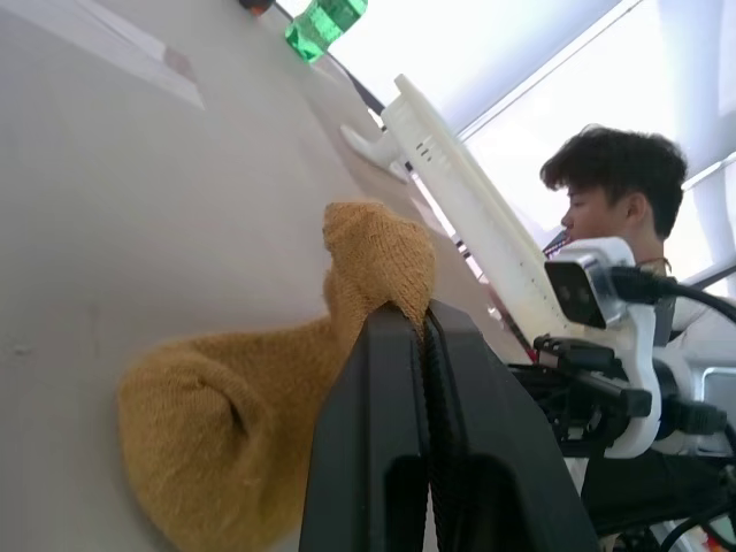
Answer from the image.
1. From the camera, how far is the spot at pixel x=618, y=451? In cm, please. Just the number.
23.4
2. Depth of the spot at pixel x=626, y=370 from the viewer? In cm, please. Just the number.
23.1
3. Point to a person, then give the depth in cm.
x=611, y=196, 82.1 cm
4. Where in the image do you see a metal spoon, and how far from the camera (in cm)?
no metal spoon in view
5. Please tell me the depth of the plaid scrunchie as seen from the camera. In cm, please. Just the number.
not in view
